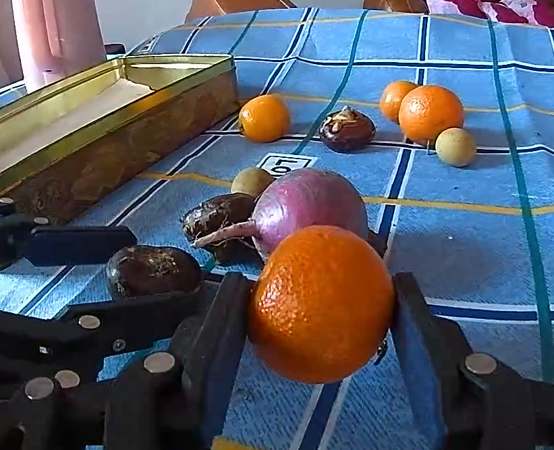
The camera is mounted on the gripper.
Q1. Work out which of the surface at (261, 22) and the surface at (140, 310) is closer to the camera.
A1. The surface at (140, 310).

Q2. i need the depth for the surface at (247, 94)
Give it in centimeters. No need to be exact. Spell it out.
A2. Forty-one centimetres.

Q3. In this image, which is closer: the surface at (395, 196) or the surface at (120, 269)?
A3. The surface at (120, 269).

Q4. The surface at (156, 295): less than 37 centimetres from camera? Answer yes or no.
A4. Yes.

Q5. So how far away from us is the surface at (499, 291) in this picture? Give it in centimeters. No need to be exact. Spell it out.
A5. Sixteen centimetres.

